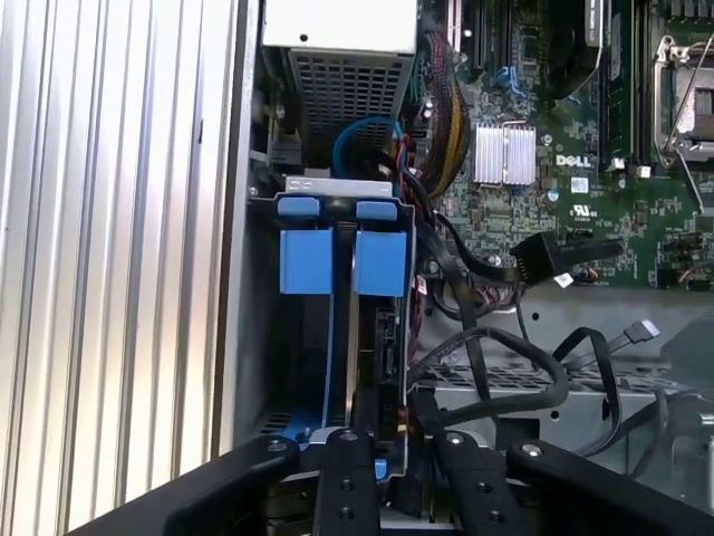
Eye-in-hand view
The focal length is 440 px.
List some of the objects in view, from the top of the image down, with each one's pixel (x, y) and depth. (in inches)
1. blue cable: [505, 76]; 12.3 in
2. multicolored wire bundle: [451, 123]; 9.5 in
3. blue cable: [345, 135]; 9.6 in
4. silver heat sink: [502, 154]; 12.5 in
5. green motherboard: [664, 232]; 12.8 in
6. black flat cable: [427, 237]; 8.7 in
7. black flat cable: [474, 265]; 12.4 in
8. black flat cable: [604, 360]; 9.5 in

